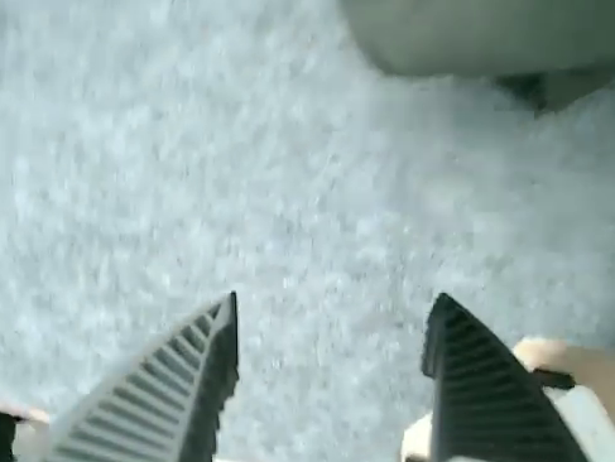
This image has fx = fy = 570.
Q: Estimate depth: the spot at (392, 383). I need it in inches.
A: 9.7 inches
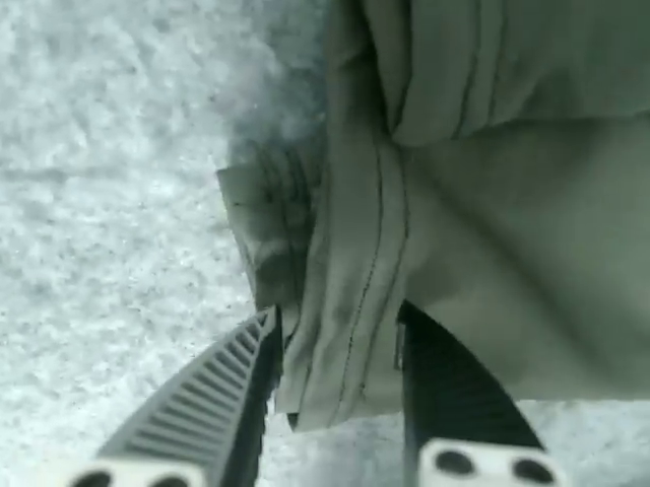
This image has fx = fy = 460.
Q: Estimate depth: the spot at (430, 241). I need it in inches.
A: 5.4 inches
